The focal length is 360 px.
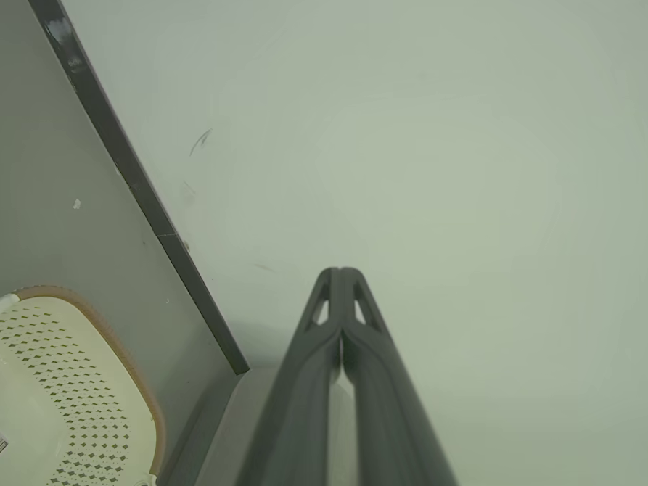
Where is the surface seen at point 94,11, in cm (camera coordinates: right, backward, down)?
(-32.9, -49.5, -33.2)

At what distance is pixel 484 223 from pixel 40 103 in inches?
27.27

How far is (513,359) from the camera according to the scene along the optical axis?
720mm

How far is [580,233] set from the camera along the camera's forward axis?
1.753ft

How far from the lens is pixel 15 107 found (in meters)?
0.472

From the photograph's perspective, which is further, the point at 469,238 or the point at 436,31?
the point at 469,238

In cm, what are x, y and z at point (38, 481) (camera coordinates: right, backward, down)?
(-35.8, -45.0, 30.0)

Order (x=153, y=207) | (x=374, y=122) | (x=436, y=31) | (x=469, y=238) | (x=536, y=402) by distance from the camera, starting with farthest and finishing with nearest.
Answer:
1. (x=536, y=402)
2. (x=153, y=207)
3. (x=469, y=238)
4. (x=374, y=122)
5. (x=436, y=31)

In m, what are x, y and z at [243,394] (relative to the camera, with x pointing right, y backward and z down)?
(-0.152, -0.696, 0.289)

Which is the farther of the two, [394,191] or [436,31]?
[394,191]

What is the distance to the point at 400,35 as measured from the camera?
438 mm

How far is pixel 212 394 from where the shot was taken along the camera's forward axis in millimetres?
816

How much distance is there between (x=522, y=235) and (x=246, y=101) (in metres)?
0.485

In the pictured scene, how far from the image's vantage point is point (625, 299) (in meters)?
0.580

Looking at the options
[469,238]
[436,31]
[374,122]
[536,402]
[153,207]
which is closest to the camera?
[436,31]

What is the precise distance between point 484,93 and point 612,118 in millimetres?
174

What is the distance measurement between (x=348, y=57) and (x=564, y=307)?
571mm

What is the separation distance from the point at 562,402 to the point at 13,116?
112.7cm

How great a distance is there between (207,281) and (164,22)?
48.1 centimetres

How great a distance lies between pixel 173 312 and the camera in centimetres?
73.4

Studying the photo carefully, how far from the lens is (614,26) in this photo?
0.378 metres

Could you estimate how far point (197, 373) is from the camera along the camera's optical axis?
0.778 metres

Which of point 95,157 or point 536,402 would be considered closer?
point 95,157
